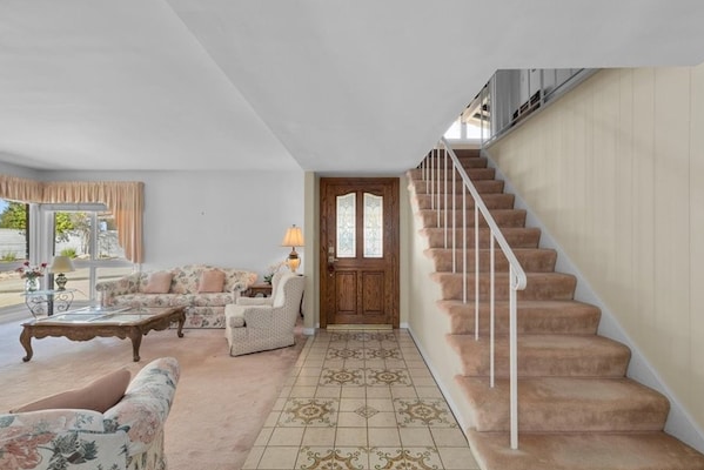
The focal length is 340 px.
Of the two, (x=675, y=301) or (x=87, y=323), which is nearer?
(x=675, y=301)

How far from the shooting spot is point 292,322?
13.8 ft

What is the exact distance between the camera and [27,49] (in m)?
2.41

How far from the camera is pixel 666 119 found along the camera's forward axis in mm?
1902

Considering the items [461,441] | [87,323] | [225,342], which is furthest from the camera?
[225,342]

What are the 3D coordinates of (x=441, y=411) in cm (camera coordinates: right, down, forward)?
(67, 132, 254)

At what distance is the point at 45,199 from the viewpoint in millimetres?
6161

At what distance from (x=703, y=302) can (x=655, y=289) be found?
30 centimetres

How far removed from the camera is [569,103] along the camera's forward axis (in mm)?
2851

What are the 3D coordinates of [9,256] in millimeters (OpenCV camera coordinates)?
(-5692, 367, 5809)

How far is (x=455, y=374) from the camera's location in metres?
2.33

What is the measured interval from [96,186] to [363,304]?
513 centimetres

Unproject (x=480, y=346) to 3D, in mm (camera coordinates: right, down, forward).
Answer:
(822, 714, 2179)

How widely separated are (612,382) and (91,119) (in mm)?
5157

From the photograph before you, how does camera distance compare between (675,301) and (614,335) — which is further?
(614,335)

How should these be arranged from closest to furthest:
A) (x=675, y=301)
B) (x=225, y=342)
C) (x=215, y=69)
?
(x=675, y=301) < (x=215, y=69) < (x=225, y=342)

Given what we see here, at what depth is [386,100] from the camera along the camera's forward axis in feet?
7.37

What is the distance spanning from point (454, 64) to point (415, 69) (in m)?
0.20

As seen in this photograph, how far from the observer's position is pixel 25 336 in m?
3.79

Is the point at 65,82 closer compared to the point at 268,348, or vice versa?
the point at 65,82

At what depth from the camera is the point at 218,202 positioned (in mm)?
6166

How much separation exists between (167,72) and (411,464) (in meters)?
3.23

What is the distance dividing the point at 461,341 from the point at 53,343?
5.09m
